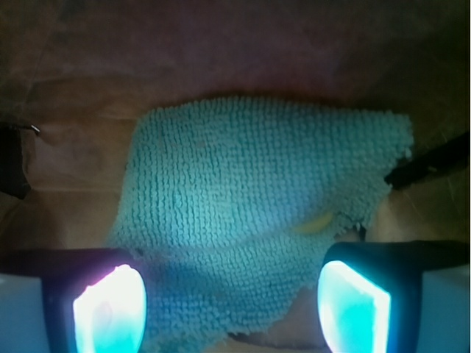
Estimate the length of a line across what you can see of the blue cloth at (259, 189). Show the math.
True size ≈ 7.7 cm
Edge pixels: (244, 331), (270, 99)
Size in pixels = √((270 − 244)² + (331 − 99)²) = 233 px
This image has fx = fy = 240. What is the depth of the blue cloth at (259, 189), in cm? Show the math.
Depth = focal length × true size ÷ size in pixels = 240 × 7.7 ÷ 233 = 7.9 cm
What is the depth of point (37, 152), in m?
0.100
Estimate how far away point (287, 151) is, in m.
0.071
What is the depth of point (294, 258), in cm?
9.1
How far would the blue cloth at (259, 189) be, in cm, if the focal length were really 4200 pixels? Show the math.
Depth = focal length × true size ÷ size in pixels = 4200 × 7.7 ÷ 233 = 138.8 cm
